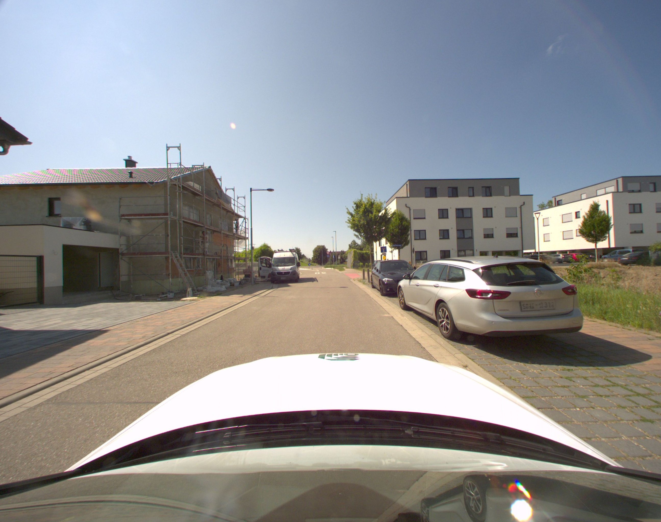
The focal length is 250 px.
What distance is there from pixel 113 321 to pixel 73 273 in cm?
1126

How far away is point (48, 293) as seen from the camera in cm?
983

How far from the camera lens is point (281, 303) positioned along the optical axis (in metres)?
9.14

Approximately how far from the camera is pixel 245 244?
79.7ft

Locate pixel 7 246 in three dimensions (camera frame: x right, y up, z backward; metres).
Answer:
(-12.81, 0.51, -9.67)

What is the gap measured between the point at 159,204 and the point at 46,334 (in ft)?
33.7

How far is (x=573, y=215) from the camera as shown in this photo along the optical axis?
134 ft

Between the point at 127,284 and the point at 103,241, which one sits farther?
the point at 127,284

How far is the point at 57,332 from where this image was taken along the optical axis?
540cm

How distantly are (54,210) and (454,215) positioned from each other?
38141 mm

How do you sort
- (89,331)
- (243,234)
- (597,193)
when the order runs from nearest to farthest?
(89,331), (243,234), (597,193)

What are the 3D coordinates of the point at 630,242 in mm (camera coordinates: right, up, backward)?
(41819, 2327, -34989)

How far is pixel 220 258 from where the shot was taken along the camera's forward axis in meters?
18.7

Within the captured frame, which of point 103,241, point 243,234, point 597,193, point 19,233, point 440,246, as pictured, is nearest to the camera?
point 19,233

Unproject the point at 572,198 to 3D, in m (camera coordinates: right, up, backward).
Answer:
(40.60, 10.34, -42.27)

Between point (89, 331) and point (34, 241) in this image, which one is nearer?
point (89, 331)

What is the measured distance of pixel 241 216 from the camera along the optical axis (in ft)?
76.3

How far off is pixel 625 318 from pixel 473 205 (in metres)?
33.3

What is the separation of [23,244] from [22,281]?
143 cm

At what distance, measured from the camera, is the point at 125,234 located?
13.7 m

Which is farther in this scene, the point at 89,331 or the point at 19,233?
the point at 19,233

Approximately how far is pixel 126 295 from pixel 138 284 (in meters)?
0.74

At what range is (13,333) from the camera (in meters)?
5.52
